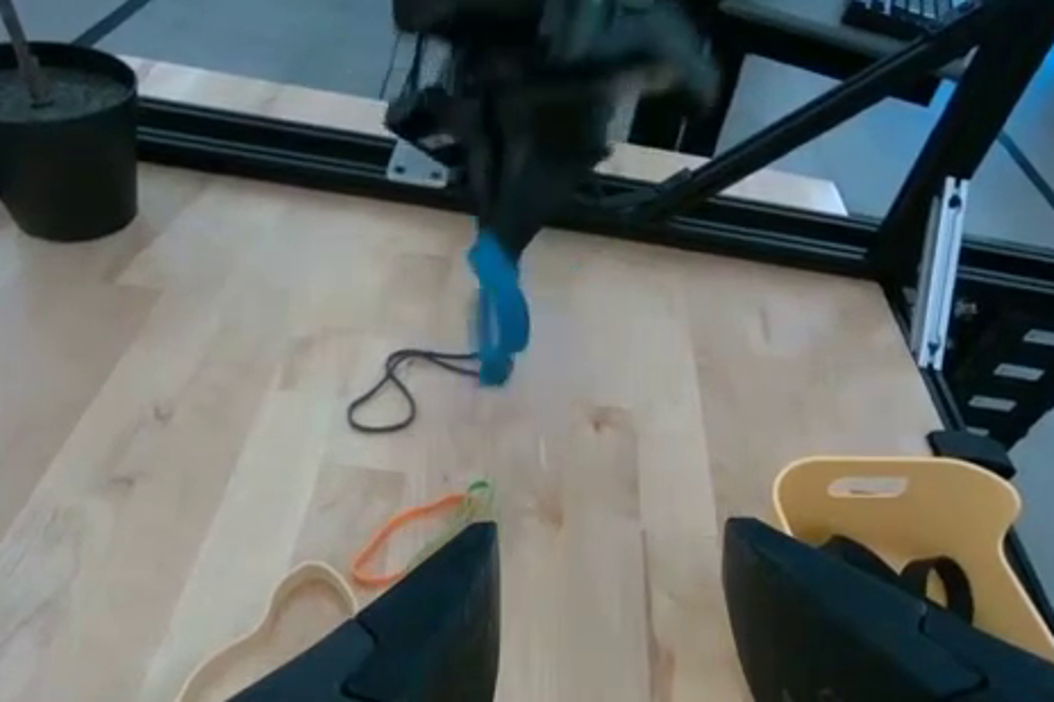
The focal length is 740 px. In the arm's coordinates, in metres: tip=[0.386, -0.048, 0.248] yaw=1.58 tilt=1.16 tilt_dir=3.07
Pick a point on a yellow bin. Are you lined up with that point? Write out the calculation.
Yellow bin: at (921, 507)
Spot straight below the gripper: below the image
Offset right in the image ≈ 0.236 m
Offset up in the image ≈ 0.188 m
Image right, in the arm's axes = (cos(yaw), sin(yaw)) = (cos(1.58), sin(1.58)) = (-0.009, 1.000)
Image up, in the arm's axes = (-sin(yaw), cos(yaw)) = (-1.000, -0.009)
Move = offset right × image right + offset up × image up = 0.236 × (-0.009, 1.000) + 0.188 × (-1.000, -0.009) = (-0.190, 0.234) m
New position = tip + move = (0.386, -0.048) + (-0.190, 0.234) = (0.196, 0.186) m
Distance to move = √((-0.190)² + 0.234²) = 0.301 m
Lined up (within 0.02 m)? 0.301 ≥ 0.02, so no
